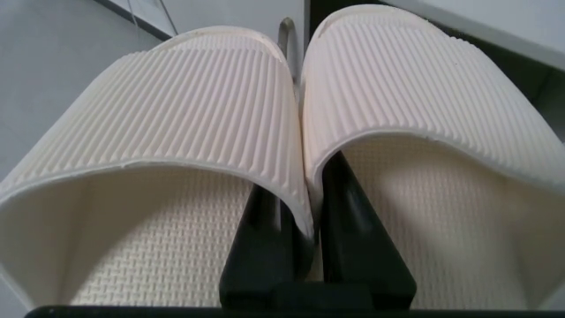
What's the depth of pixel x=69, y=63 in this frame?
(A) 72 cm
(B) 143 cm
(B)
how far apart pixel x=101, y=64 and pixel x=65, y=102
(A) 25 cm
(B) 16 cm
(A)
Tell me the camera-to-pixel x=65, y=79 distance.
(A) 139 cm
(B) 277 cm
(A)
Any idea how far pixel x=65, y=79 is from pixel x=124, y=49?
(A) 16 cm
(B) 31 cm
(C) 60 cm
(B)
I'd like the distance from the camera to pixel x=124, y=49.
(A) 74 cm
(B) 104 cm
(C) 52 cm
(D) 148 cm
(D)
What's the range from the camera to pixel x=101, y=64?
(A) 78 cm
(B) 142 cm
(B)
